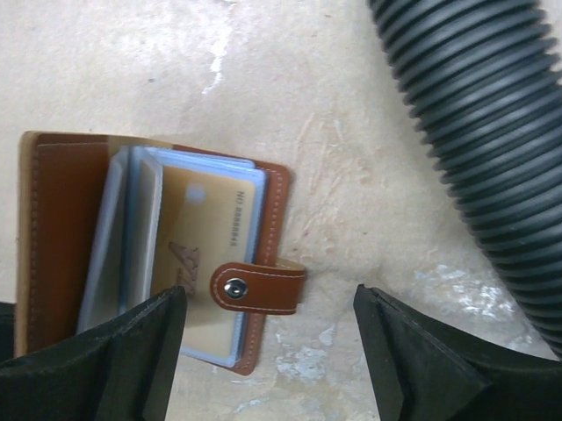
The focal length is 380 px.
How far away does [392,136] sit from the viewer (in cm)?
15.7

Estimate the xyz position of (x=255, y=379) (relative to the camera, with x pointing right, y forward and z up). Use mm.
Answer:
(-13, 189, -85)

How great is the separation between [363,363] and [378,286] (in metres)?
0.038

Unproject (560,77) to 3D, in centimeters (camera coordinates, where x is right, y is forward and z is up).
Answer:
(7.8, 10.7, 3.7)

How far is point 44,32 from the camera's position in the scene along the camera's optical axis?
0.189 metres

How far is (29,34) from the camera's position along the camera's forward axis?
19.1 centimetres

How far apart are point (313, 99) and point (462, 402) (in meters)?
0.126

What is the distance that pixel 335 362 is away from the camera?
177mm

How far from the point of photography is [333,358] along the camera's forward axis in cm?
17.7

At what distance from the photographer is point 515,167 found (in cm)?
10.8

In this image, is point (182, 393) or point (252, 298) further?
point (182, 393)

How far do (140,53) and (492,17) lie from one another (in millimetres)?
146

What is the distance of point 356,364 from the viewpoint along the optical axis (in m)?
0.175

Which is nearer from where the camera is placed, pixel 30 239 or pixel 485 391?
pixel 485 391

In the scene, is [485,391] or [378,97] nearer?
[485,391]

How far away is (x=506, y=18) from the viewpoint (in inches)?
4.13

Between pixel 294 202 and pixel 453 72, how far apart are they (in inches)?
3.28

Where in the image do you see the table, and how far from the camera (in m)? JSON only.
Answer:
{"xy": [117, 70], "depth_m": 0.183}
